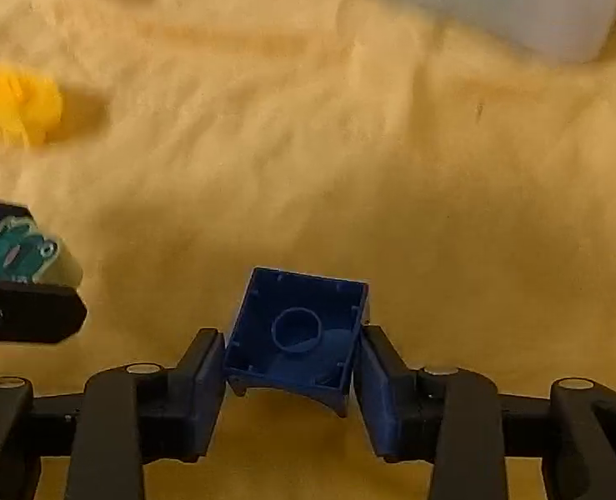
Prompt: Where in the image can you see a dark blue building brick? If it isn't there, say "absent".
Response: (297, 339)

Prompt: What's the range from the camera to the yellow cloth at (548, 181)? If it isn't there, say "absent".
Response: 19.6 centimeters

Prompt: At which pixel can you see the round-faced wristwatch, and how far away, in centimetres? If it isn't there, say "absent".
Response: absent

